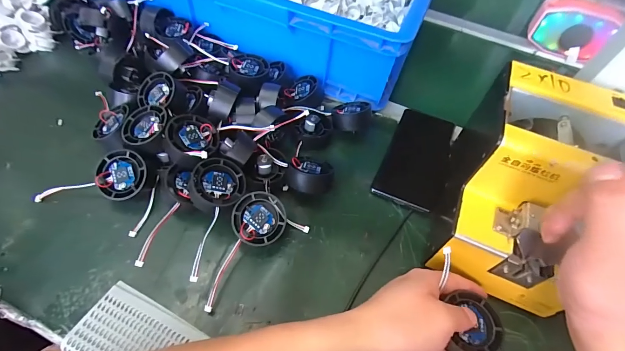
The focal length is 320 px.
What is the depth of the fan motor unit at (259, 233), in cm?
31.3
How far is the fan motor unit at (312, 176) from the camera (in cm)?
36.7
